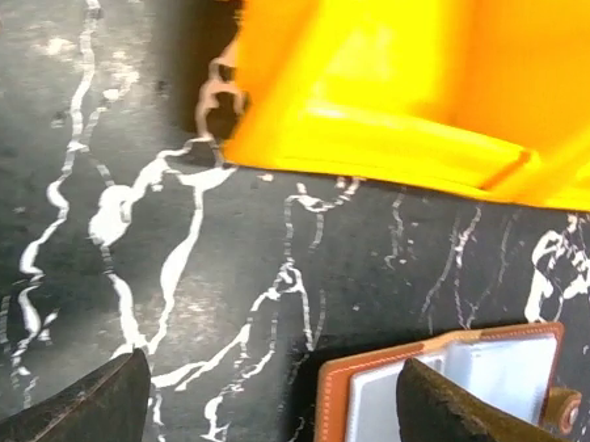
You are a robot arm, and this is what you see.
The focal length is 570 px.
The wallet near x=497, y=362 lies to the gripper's right.
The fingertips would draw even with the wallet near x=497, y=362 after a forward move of 70 mm.
